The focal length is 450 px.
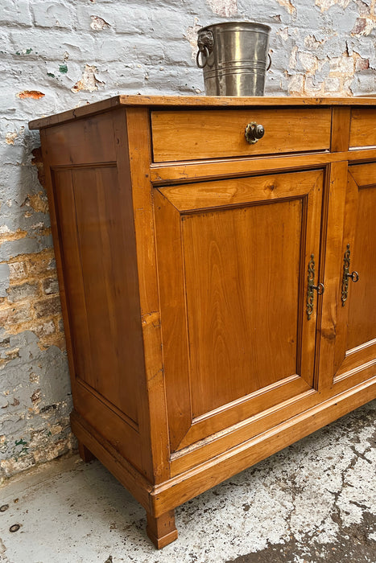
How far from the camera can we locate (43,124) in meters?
1.46

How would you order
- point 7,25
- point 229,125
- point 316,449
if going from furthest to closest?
point 316,449 → point 7,25 → point 229,125

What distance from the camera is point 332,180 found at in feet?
5.04

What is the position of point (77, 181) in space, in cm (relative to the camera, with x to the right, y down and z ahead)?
(-34, -31, 142)

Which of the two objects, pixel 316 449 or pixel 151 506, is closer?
pixel 151 506

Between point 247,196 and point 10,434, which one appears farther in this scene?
point 10,434

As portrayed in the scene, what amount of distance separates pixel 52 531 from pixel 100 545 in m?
0.18

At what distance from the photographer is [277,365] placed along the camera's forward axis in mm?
1580

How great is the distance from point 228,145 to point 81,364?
97 cm

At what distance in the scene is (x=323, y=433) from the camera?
1.91 m

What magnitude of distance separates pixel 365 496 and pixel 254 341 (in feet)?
2.19

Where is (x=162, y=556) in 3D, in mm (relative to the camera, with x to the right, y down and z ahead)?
(-78, 838, 1377)

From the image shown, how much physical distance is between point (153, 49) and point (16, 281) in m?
1.07

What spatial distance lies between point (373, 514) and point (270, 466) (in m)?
0.39

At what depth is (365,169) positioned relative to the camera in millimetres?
1635

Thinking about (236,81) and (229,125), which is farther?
(236,81)

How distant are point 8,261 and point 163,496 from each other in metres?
0.95

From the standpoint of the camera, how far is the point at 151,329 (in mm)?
1231

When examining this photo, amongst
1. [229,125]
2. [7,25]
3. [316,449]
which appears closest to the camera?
[229,125]

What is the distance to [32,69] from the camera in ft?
5.15

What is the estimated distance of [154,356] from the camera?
49.4 inches

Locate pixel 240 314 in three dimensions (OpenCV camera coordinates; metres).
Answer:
(0.17, 0.10, 1.44)

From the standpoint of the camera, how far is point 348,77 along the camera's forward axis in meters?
2.52
